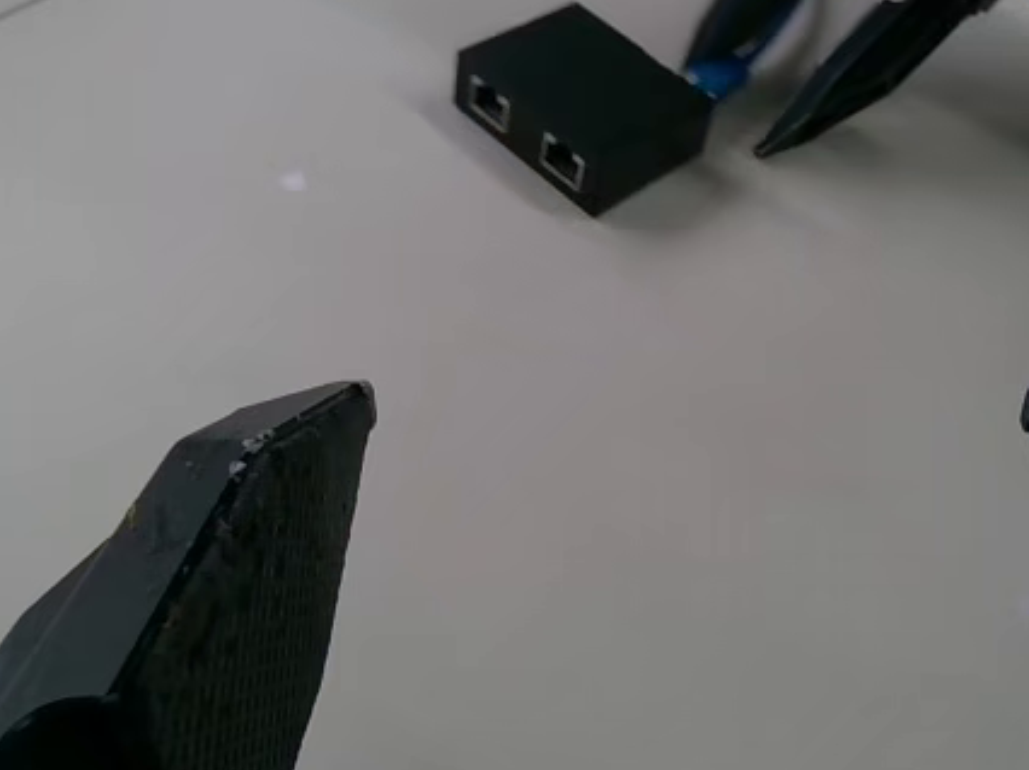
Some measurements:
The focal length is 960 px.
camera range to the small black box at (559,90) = 239 millimeters
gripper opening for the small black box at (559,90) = 56 millimeters
